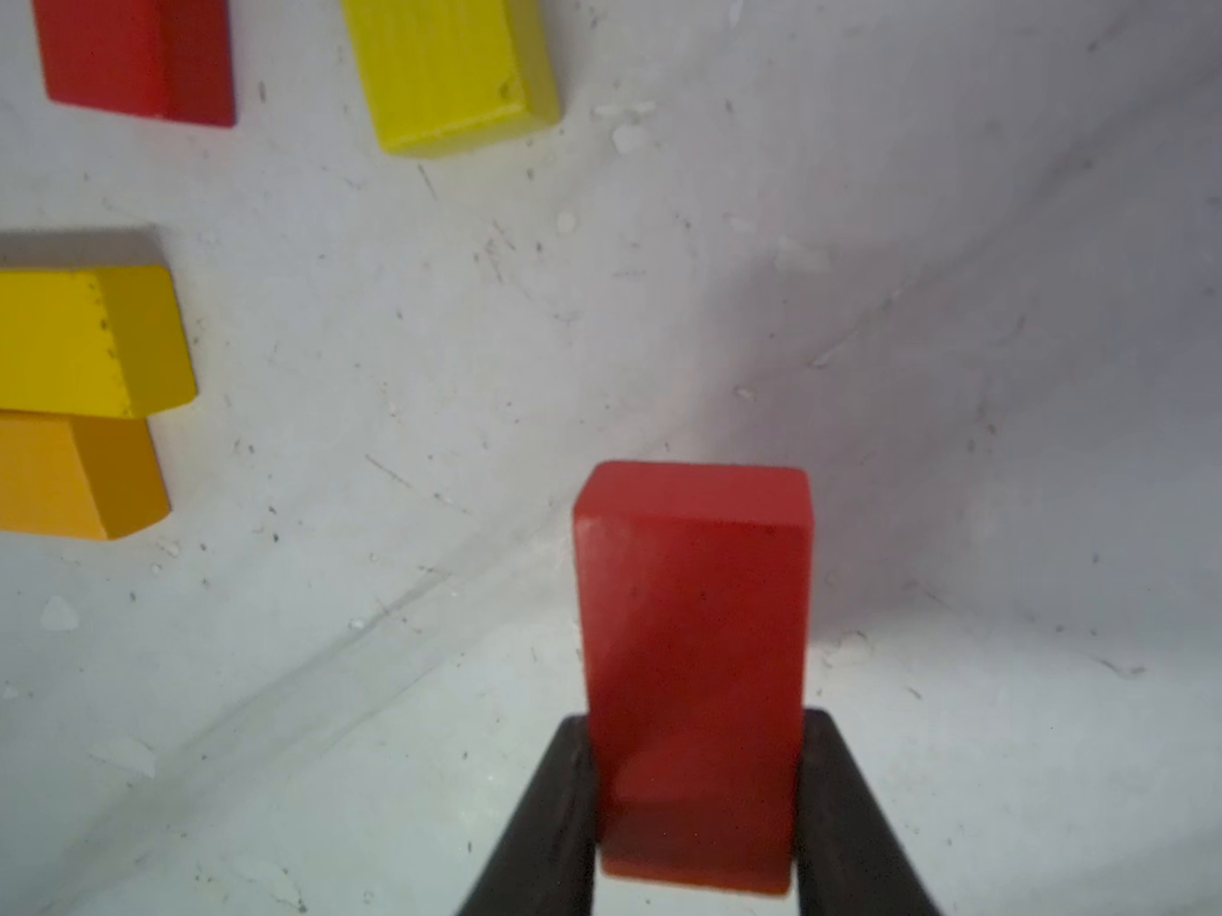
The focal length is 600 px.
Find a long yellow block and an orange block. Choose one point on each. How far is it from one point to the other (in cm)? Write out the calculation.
Long yellow block: at (63, 341), depth ≈ 12.8 cm
Orange block: at (45, 474), depth ≈ 13.9 cm
Difference in the image plane ≈ 3.2 cm
Depth difference = 13.9 - 12.8 = 1.1 cm
Distance = √(difference in the image plane² + depth difference²) = √(3.2² + 1.1²) = 3.4 cm
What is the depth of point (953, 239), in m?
0.099
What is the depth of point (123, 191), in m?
0.133
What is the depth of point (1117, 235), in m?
0.094
